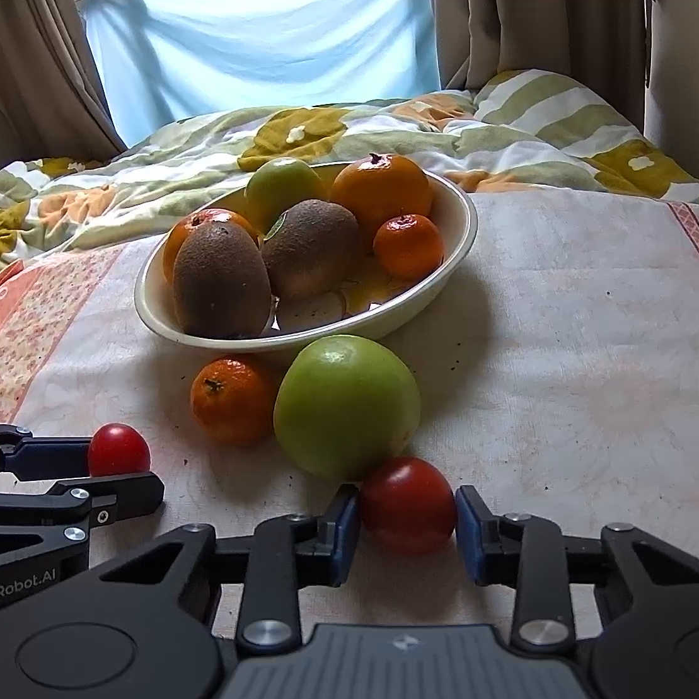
Q1. Which object has less sideways clearance from the picture's left border, the green apple @ x=350, y=403 or the rounder red tomato @ x=118, y=450?
[A] the green apple
[B] the rounder red tomato
A1. B

Q2. If sunlight bounced off a mirror at the green apple @ x=350, y=403 and landed on the rounder red tomato @ x=118, y=450, which way in the frame would the reflected light travel, right or left?
[A] right
[B] left
A2. B

